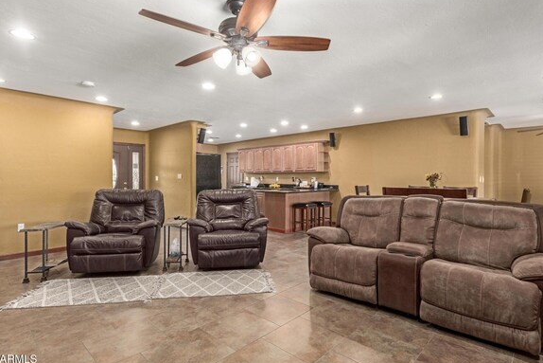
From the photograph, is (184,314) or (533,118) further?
(533,118)

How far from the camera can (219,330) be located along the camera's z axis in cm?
250

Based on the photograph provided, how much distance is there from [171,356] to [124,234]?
231 cm

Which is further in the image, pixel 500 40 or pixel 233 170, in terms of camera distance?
pixel 233 170

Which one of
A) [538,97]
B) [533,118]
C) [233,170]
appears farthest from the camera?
[233,170]

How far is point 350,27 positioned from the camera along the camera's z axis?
262 cm

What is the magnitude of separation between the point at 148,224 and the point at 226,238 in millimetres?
1053

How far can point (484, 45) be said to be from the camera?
293 cm

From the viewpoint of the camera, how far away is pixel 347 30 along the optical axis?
267cm

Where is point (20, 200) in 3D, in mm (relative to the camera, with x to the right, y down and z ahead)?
(-3994, 298, 4676)

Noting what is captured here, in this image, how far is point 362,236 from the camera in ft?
11.1

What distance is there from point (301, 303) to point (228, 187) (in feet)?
29.0

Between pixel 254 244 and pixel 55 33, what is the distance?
125 inches

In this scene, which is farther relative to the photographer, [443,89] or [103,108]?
[103,108]

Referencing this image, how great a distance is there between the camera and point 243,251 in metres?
4.02

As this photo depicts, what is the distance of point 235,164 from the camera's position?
11.4 m

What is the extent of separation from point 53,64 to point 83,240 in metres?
2.17

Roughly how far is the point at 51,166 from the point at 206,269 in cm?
333

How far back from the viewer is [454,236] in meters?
2.83

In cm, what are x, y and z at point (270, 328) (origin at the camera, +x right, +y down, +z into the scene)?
(-1, 125, 253)

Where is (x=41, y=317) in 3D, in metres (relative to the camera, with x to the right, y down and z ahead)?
(-2.12, 1.24, 2.73)

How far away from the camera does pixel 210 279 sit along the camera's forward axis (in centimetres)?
370

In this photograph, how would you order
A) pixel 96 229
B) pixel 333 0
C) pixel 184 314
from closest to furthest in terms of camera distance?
pixel 333 0, pixel 184 314, pixel 96 229
